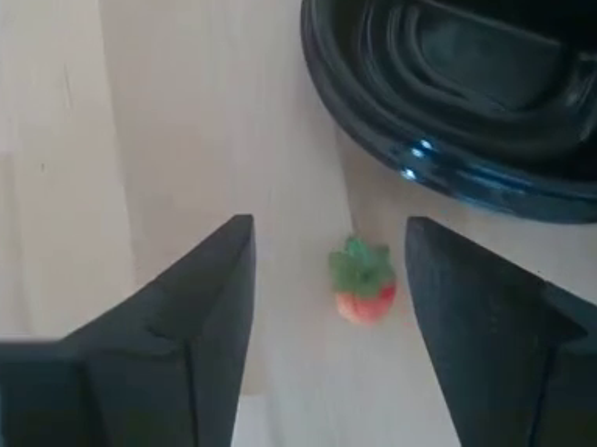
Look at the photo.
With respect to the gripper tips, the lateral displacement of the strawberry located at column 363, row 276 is twenty-three millimetres right.
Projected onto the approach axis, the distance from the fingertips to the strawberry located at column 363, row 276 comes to seventy-two millimetres.
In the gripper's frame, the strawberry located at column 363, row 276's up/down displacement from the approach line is fifty-two millimetres down.
